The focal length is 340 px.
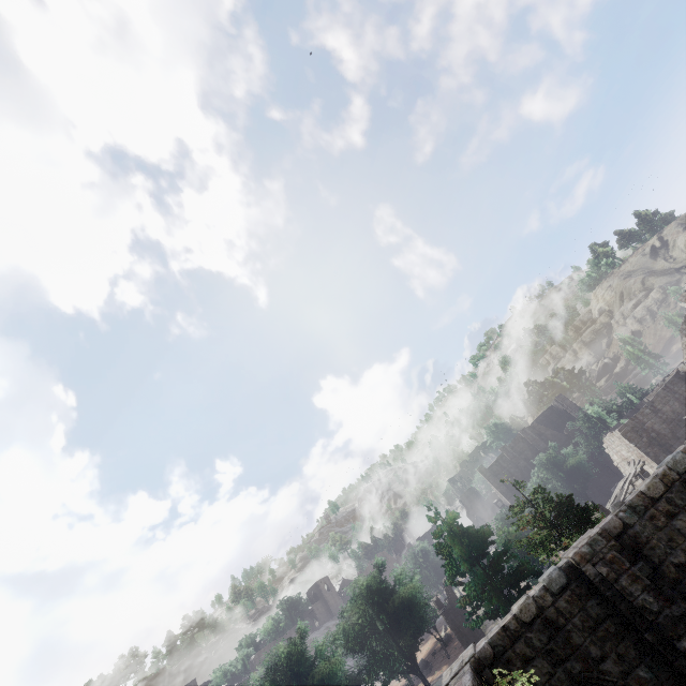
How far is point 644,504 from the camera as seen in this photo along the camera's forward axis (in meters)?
10.1

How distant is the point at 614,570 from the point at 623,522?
4.76 feet

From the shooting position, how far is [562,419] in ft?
208

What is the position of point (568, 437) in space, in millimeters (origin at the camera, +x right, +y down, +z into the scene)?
(35460, 14908, 53906)

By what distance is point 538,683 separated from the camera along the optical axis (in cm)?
888

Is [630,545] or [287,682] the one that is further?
[287,682]

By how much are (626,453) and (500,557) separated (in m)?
21.7

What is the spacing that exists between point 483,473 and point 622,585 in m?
50.8

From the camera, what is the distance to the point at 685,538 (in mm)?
9461

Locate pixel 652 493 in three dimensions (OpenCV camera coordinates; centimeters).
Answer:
(910, 443, 1009)

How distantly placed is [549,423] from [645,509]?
62174 mm

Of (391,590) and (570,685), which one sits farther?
(391,590)

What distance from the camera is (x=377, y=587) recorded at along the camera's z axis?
123 feet

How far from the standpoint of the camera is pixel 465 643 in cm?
3881

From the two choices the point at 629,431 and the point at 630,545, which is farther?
the point at 629,431

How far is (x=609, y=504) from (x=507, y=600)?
16.7 meters

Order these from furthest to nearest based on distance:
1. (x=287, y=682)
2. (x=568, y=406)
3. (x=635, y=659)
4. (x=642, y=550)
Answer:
1. (x=568, y=406)
2. (x=287, y=682)
3. (x=642, y=550)
4. (x=635, y=659)

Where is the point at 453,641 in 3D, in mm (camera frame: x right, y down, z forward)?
(15565, 41884, 48125)

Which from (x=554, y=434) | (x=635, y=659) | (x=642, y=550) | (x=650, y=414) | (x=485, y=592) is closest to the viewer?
(x=635, y=659)

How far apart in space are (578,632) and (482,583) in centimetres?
1498

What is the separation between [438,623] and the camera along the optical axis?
61906 millimetres

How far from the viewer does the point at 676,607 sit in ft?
27.8

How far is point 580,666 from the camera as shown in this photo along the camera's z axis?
28.9 ft
